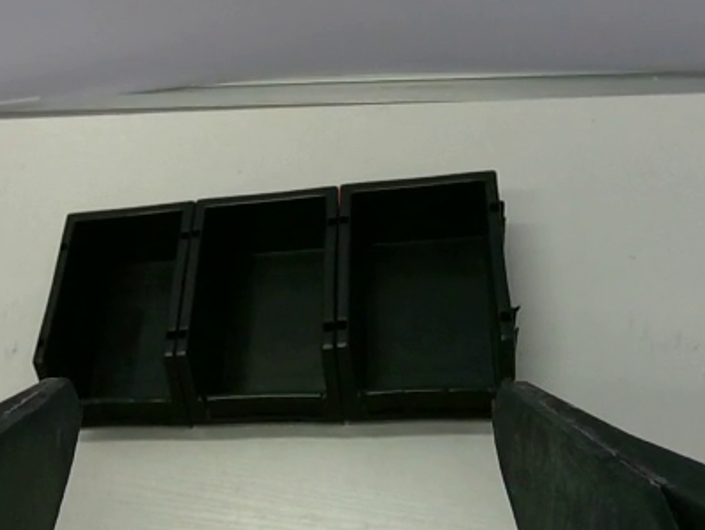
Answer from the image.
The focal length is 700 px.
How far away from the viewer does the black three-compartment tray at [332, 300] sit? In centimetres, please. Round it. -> About 51cm from the camera.
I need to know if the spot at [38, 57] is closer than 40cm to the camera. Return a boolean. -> false
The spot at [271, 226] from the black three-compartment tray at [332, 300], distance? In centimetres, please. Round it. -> Estimated: 12cm.
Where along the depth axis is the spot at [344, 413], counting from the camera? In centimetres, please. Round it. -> Maybe 51cm.
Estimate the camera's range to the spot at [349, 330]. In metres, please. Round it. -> Somewhere near 0.50m.
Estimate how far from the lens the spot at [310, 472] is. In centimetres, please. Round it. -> I'd say 53cm.
